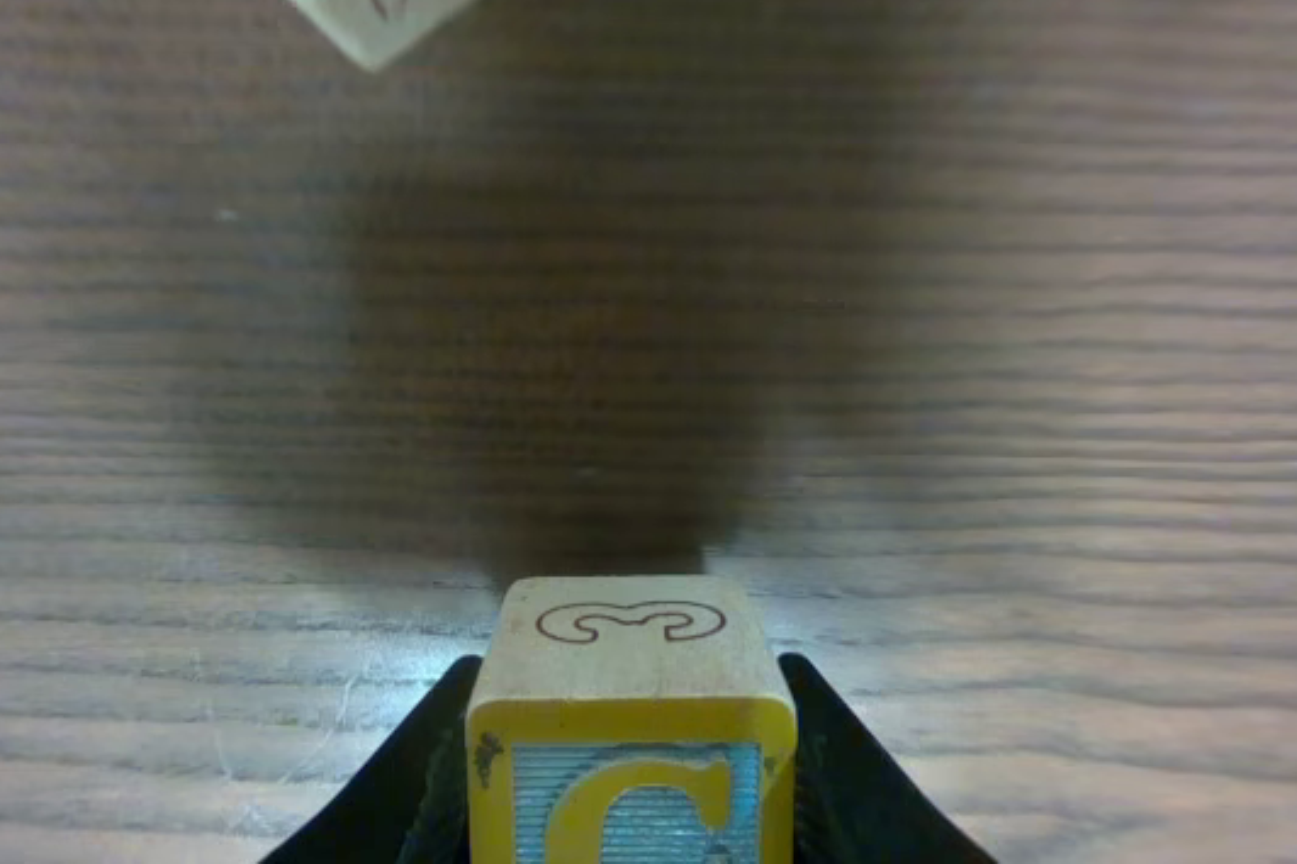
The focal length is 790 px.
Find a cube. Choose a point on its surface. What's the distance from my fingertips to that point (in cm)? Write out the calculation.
Where the fingertips would meet: pixel (606, 707), depth ≈ 9.5 cm
Cube: pixel (633, 716), depth ≈ 7.0 cm
Forward = object depth − fingertip depth = 7.0 − 9.5 = -2.5 cm
Right of the fingertips ≈ 0.3 cm
Down from the fingertips ≈ -0.8 cm
Straight-line distance = √(forward² + right² + down²) = √((-2.5)² + 0.3² + (-0.8)²) = 2.6 cm
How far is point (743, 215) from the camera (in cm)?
10.6
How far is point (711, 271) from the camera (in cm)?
10.7
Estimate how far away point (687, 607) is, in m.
0.088
